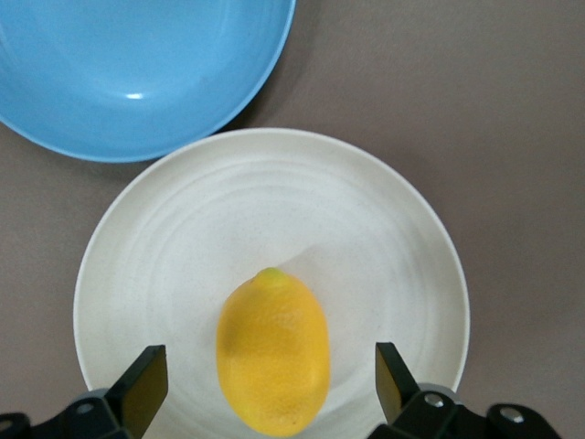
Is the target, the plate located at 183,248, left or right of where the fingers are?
left

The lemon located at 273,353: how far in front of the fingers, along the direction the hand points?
9 millimetres

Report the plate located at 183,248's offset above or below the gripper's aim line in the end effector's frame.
37 millimetres up

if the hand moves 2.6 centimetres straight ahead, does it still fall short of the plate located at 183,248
yes

